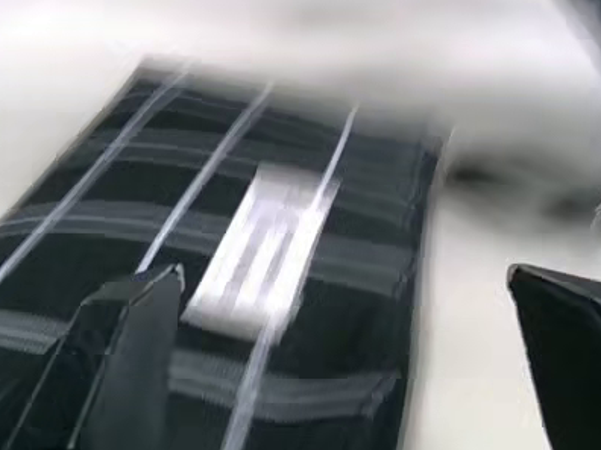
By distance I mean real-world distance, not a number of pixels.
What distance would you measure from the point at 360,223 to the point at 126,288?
0.140 metres

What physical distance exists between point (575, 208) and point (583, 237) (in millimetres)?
18

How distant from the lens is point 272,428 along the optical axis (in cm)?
14.8

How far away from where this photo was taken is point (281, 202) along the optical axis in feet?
0.720

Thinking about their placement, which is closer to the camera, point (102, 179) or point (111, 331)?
point (111, 331)

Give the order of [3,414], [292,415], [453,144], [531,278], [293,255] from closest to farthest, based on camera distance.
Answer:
[3,414], [531,278], [292,415], [293,255], [453,144]

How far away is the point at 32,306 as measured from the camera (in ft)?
0.567

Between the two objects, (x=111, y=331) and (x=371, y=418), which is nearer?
(x=111, y=331)

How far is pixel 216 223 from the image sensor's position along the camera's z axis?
0.208 meters

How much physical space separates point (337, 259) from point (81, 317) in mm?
132

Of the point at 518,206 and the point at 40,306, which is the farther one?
the point at 518,206

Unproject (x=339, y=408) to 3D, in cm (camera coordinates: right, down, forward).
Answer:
(1.0, 4.8, 15.5)

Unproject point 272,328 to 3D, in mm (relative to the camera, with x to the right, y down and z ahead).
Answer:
(-8, 30, 174)

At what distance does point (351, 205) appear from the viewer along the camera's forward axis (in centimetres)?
22.3

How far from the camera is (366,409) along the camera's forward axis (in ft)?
0.510

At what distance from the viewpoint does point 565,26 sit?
1.405ft

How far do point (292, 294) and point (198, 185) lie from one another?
0.064m

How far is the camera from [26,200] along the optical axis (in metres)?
0.214

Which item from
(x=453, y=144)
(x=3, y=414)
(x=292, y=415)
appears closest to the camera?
(x=3, y=414)

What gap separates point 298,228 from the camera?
0.210m

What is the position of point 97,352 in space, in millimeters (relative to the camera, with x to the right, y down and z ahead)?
(-23, 15, 67)

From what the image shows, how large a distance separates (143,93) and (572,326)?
240 mm

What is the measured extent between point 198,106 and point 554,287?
0.210 m
